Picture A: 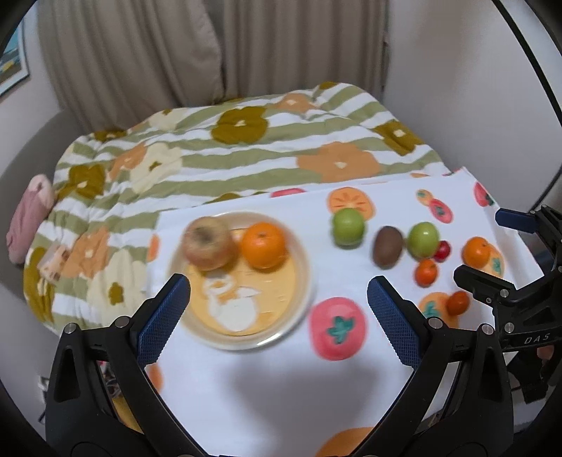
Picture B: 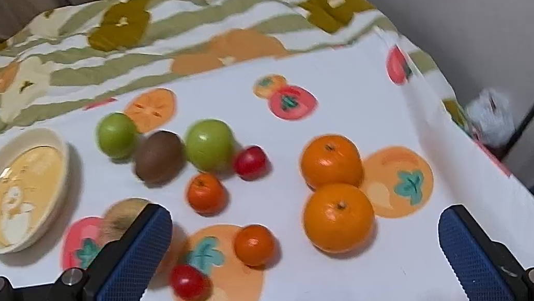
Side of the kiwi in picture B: left.
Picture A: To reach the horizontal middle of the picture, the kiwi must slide left.
